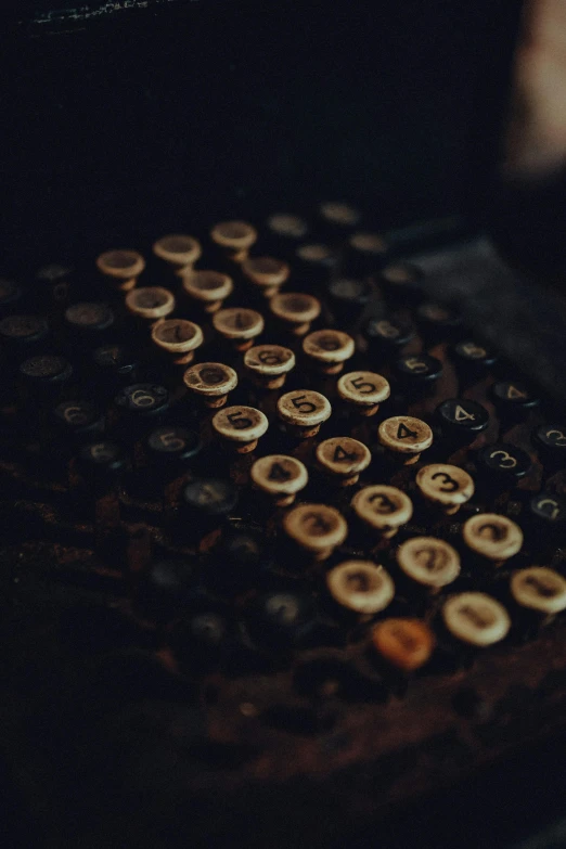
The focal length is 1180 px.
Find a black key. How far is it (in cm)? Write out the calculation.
Position in the image: (281, 618)
Opposite edges: (249, 629), (313, 607)
Size in the image = sqrt((313 - 249)^2 + (629 - 607)^2) = 68 px
Physical size ≈ 1.3 cm
Distance from the camera = focal length * physical size / size in the image = 1180 * 1.3 / 68 = 22.6 cm
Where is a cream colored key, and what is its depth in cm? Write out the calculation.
Position in the image: (476, 618)
Opposite edges: (442, 607), (507, 630)
Size in the image = sqrt((507 - 442)^2 + (630 - 607)^2) = 69 px
Physical size ≈ 1.3 cm
Distance from the camera = focal length * physical size / size in the image = 1180 * 1.3 / 69 = 22.2 cm
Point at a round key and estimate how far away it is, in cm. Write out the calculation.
Position in the image: (360, 587)
Opposite edges: (326, 576), (393, 596)
Size in the image = sqrt((393 - 326)^2 + (596 - 576)^2) = 70 px
Physical size ≈ 1.3 cm
Distance from the camera = focal length * physical size / size in the image = 1180 * 1.3 / 70 = 21.9 cm
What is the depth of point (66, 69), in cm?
26.1
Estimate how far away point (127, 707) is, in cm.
22.5
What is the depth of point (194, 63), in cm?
27.6
